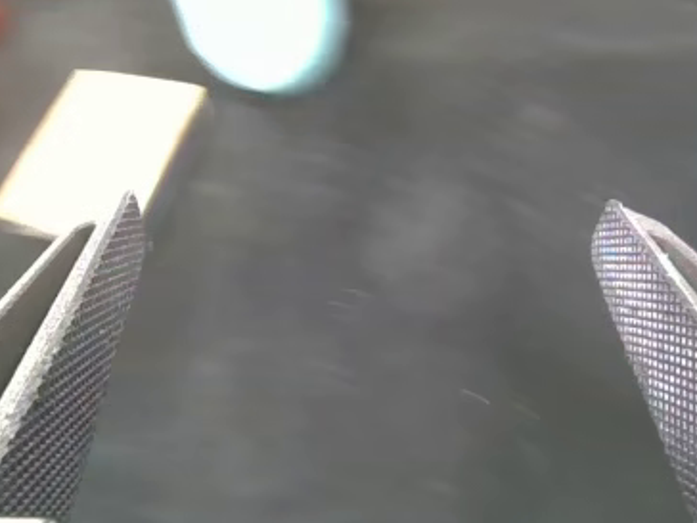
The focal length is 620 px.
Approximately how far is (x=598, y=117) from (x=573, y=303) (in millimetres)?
104

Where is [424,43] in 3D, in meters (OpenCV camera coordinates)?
(0.042, -0.123, 0.349)

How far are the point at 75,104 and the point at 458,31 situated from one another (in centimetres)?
21.7

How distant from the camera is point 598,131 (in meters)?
0.31

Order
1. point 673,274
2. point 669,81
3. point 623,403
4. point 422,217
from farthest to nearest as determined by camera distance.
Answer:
point 669,81 → point 422,217 → point 623,403 → point 673,274

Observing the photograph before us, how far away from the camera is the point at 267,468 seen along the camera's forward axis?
9.75 inches

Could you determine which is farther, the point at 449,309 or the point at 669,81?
the point at 669,81

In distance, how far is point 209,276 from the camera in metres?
0.29

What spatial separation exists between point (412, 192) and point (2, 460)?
0.813 feet

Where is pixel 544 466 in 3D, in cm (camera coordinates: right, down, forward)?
(7.4, 7.8, 24.0)

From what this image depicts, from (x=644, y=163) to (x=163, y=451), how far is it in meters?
0.25

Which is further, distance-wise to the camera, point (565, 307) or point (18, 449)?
point (565, 307)

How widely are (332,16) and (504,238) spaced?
0.553 feet

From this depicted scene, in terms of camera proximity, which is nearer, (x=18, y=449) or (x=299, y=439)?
(x=18, y=449)

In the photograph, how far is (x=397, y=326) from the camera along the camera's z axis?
0.27 m

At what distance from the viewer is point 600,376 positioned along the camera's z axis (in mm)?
254

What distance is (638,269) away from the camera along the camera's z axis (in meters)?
0.11

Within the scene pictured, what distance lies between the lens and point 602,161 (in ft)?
0.99

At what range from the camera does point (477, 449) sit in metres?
0.24

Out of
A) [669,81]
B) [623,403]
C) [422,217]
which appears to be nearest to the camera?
[623,403]

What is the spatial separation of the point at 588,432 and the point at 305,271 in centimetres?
13.5

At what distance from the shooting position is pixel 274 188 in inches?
12.25

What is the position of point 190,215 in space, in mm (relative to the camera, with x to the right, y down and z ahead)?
(-79, -23, 308)
